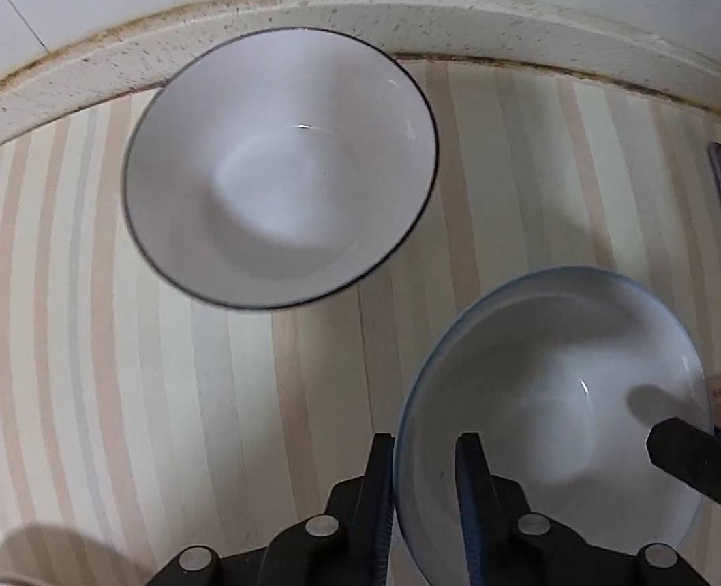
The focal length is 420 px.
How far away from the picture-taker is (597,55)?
0.200 meters

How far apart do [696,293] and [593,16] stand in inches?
7.21

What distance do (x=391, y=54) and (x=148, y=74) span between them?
0.452 ft

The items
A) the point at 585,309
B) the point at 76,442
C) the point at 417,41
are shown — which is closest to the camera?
the point at 585,309

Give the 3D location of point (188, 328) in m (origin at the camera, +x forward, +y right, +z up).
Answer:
(0.182, -0.080, -0.015)

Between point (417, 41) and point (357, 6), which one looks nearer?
point (357, 6)

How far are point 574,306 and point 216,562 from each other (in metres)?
0.126

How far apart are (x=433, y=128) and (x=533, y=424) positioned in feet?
0.377

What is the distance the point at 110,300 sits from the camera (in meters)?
0.182

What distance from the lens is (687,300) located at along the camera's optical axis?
198 mm

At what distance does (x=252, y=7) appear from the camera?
0.169 metres

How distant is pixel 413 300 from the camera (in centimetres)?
18.9

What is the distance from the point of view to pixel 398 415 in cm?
18.1

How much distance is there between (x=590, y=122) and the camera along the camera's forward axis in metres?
0.208

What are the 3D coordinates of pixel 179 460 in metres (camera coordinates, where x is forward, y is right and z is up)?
(0.174, -0.089, -0.076)

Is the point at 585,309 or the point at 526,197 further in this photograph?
the point at 526,197

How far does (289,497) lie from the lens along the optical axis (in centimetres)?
17.4

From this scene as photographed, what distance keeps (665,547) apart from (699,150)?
291 millimetres

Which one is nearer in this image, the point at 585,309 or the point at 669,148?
the point at 585,309

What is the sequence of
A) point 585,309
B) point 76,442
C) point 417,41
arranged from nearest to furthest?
point 585,309, point 76,442, point 417,41

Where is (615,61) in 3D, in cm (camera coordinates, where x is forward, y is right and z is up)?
(20.3, 15.6, 15.7)

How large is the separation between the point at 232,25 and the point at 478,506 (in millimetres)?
227

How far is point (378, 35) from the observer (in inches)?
7.73
